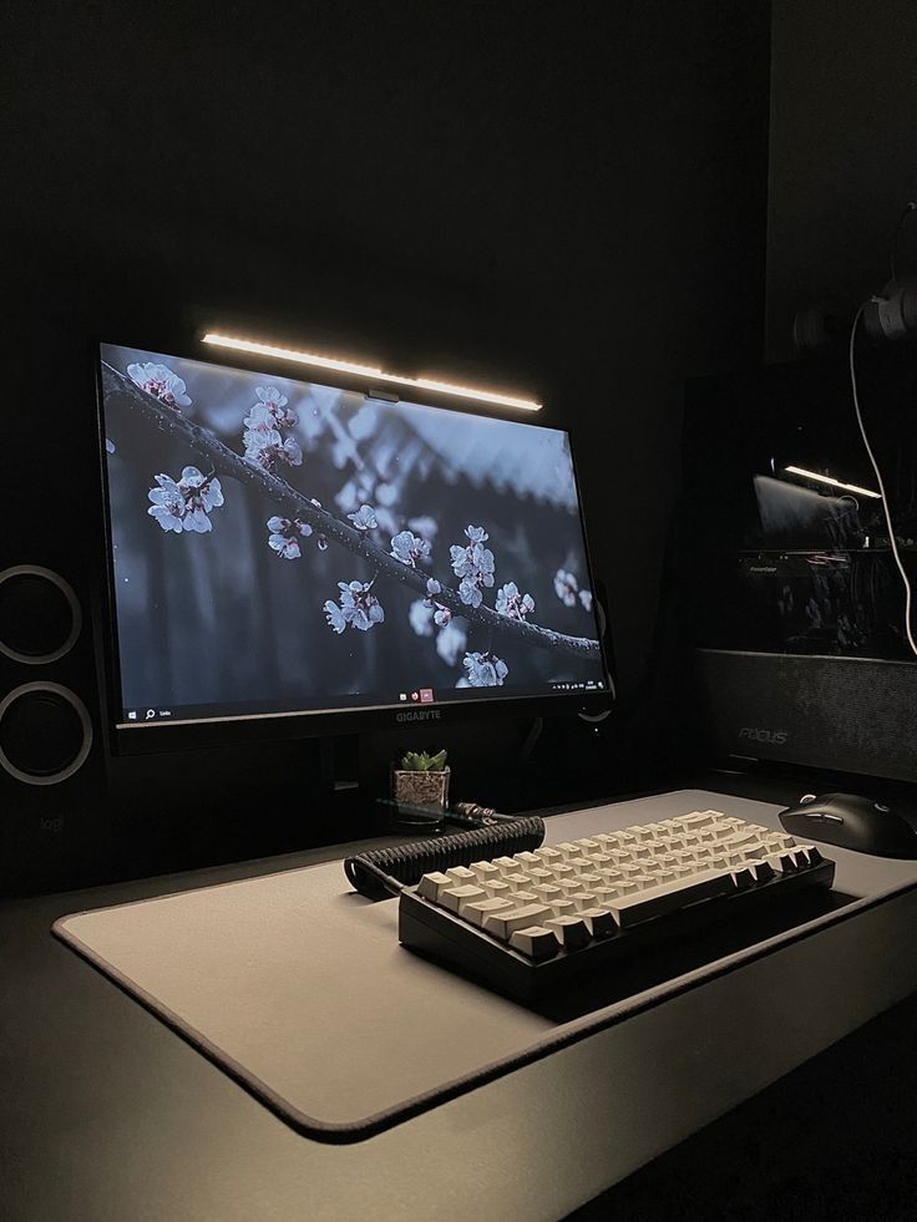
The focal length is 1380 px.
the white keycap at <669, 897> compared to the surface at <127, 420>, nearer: the white keycap at <669, 897>
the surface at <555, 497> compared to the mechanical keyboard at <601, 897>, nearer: the mechanical keyboard at <601, 897>
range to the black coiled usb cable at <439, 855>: 929 mm
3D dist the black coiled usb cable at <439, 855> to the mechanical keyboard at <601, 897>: 143 mm
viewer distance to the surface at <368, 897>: 931 mm
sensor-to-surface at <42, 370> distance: 1051 mm
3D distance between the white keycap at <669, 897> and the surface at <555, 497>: 520 mm
